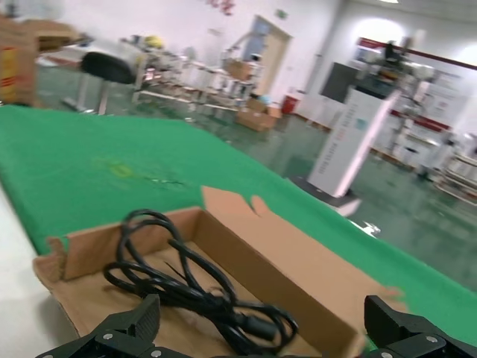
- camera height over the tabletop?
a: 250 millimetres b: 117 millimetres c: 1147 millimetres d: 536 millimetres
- a
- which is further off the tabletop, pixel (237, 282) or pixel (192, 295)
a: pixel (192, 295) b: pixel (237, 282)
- a
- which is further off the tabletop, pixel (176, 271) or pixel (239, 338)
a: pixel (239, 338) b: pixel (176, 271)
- a
